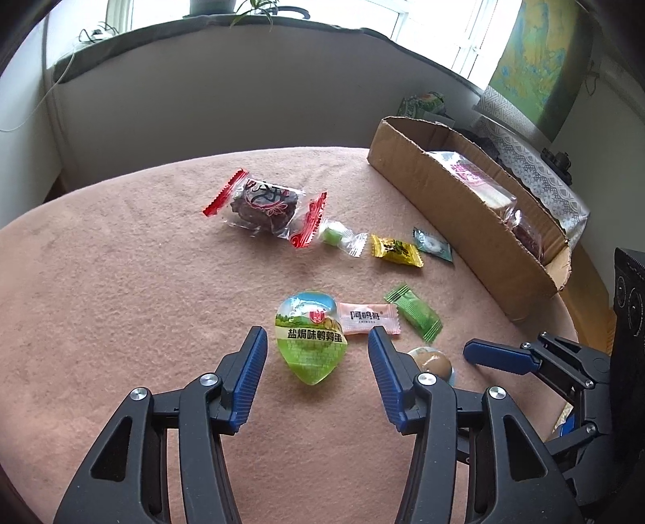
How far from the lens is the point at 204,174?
21.4cm

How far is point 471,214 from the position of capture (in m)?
0.183

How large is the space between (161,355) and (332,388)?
0.331 ft

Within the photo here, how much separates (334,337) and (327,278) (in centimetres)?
5.3

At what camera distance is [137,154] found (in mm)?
493

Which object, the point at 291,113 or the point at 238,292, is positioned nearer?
the point at 238,292

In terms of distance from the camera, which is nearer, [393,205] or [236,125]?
[393,205]

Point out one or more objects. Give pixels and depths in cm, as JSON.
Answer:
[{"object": "teal candy", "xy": [433, 246], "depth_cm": 21.0}, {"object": "round green candy", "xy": [333, 236], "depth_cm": 18.4}, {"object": "green packet", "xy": [415, 315], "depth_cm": 16.3}, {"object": "green teardrop egg pack", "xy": [311, 343], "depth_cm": 12.5}, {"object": "pink candy", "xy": [369, 319], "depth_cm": 15.4}, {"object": "red-ended dark snack", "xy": [262, 202], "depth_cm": 16.8}]

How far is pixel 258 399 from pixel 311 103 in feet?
2.434

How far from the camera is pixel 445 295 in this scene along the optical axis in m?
0.185

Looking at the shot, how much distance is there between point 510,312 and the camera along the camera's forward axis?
178mm

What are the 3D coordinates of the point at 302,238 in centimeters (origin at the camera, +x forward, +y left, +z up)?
(16.9, 1.0, 2.1)

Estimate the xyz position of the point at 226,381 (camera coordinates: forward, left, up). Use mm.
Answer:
(76, 32, -40)

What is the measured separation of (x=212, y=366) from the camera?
0.399 feet

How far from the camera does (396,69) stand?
0.584 metres

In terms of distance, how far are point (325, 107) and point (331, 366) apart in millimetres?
747

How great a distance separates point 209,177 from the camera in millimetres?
213

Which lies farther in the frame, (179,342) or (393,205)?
(393,205)
